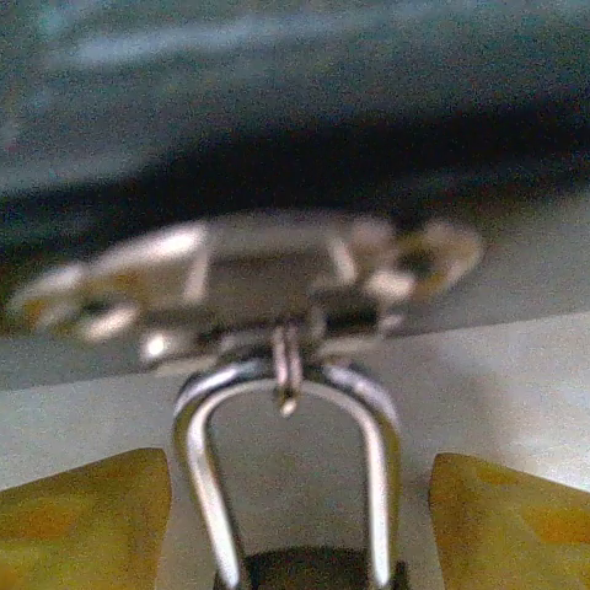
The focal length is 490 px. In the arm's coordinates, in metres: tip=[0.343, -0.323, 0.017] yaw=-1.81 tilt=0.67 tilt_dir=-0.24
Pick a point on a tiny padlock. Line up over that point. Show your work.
Tiny padlock: at (307, 569)
Where the gripper would land: (300, 473)
Gap right in the image ~ 0.002 m
Gap up in the image ~ -0.016 m
Image right, in the arm's axes = (cos(yaw), sin(yaw)) = (cos(-1.81), sin(-1.81)) = (-0.237, -0.972)
Image up, in the arm's axes = (-sin(yaw), cos(yaw)) = (0.972, -0.237)
Move = gap right * image right + gap up * image up = 0.002 * (-0.237, -0.972) + (-0.016) * (0.972, -0.237) = (-0.016, 0.002) m
Goal = tip + move = (0.343, -0.323) + (-0.016, 0.002) = (0.327, -0.321) m
Length of the move = sqrt((-0.016)**2 + 0.002**2) = 0.016 m
Lined up before moving (within 0.02 m)? 0.016 < 0.02, so yes
